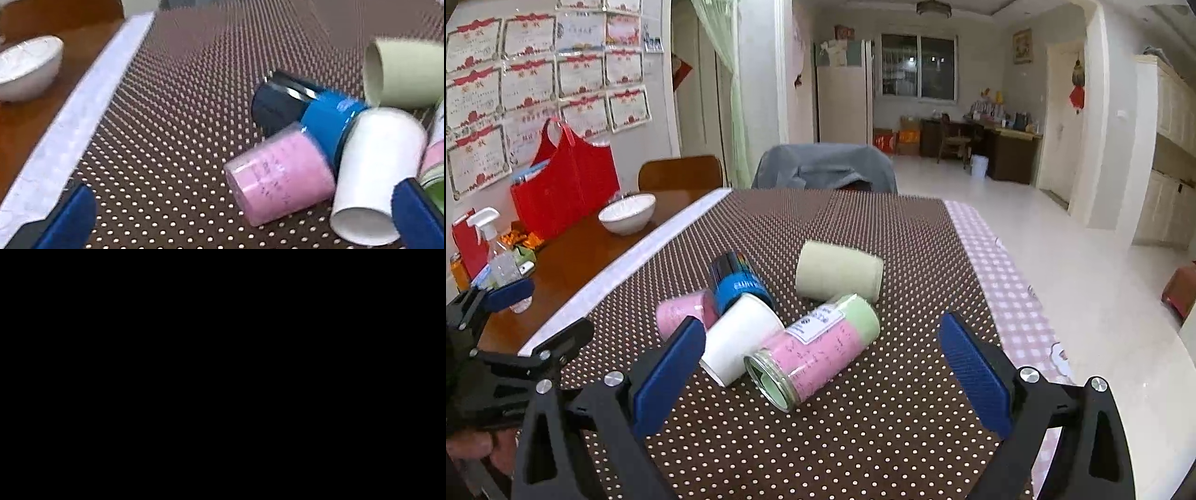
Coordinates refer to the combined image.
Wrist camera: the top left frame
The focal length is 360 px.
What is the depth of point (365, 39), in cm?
53.6
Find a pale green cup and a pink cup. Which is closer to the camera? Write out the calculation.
Pale green cup: pixel (415, 71), depth ≈ 33.2 cm
Pink cup: pixel (280, 180), depth ≈ 25.0 cm
Compare the depths: 25.0 < 33.2
Closer: pink cup
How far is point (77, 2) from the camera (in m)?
0.903
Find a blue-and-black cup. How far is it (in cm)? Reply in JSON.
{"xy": [309, 109], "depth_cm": 30.1}
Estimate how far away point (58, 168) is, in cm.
35.6
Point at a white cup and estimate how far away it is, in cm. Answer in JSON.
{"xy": [377, 177], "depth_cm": 23.2}
